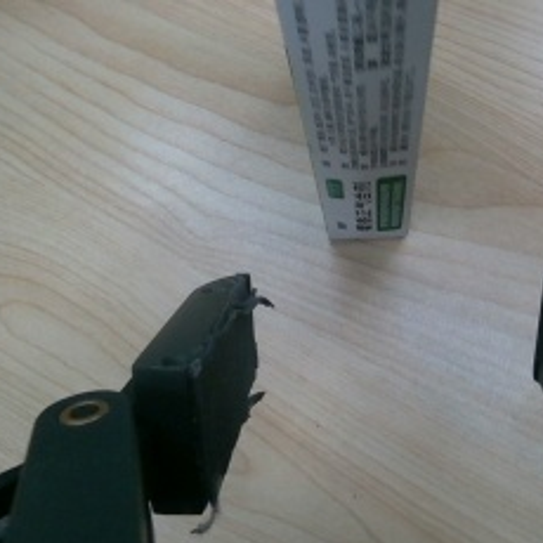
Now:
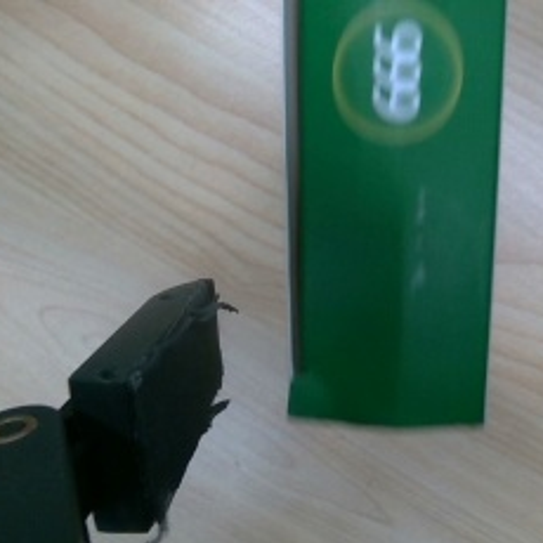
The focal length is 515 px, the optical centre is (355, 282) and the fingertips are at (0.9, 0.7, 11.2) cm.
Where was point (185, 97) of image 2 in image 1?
[160, 69]
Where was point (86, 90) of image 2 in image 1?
[62, 66]
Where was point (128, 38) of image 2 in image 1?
[112, 26]
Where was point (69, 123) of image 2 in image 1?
[39, 92]
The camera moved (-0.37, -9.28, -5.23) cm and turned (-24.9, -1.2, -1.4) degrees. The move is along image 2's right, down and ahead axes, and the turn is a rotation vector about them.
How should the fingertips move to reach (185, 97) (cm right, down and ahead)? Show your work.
In image 1: (160, 69)
Lens distortion: small
With the camera's turn undone = (160, 69) rotated by (24.9, 1.2, 1.4) degrees = (114, -280)
Parallax in y = -280 - 97 = -377 px
Pixels from centre = -280 - 282 = -562 px
Depth = (focal length · move down - pixels from centre · move ahead) / parallax = (515 · (-9.28) - (-562) · (-5.23)) / (-377) = (-4779.2 - 2939.26) / (-377) = -7718.46 / (-377) = 20.5 cm
Right of the camera = (x - centre x) · depth / focal length = (185 - 355) · 20.5 / 515 = -6.8 cm
Down from the camera = (y - centre y) · depth / focal length = (97 - 282) · 20.5 / 515 = -7.4 cm
From the fingertips = (right, down, depth) - fingertips = (-6.8, -7.4, 20.5) - (0.9, 0.7, 11.2) = (-7.7, -8.1, 9.3) cm
Would closing now pinch that exact spot? no
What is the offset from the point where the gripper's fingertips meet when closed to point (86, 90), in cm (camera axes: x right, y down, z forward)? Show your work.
In image 1: (62, 66)
Lens distortion: small
With the camera's turn undone = (62, 66) rotated by (24.9, 1.2, 1.4) degrees = (-18, -288)
Parallax in y = -288 - 90 = -378 px
Pixels from centre = -288 - 282 = -570 px
Depth = (focal length · move down - pixels from centre · move ahead) / parallax = (515 · (-9.28) - (-570) · (-5.23)) / (-378) = (-4779.2 - 2981.1) / (-378) = -7760.3 / (-378) = 20.5 cm
Right of the camera = (x - centre x) · depth / focal length = (86 - 355) · 20.5 / 515 = -10.7 cm
Down from the camera = (y - centre y) · depth / focal length = (90 - 282) · 20.5 / 515 = -7.6 cm
From the fingertips = (right, down, depth) - fingertips = (-10.7, -7.6, 20.5) - (0.9, 0.7, 11.2) = (-11.6, -8.3, 9.3) cm
Would closing now pinch that exact spot? no
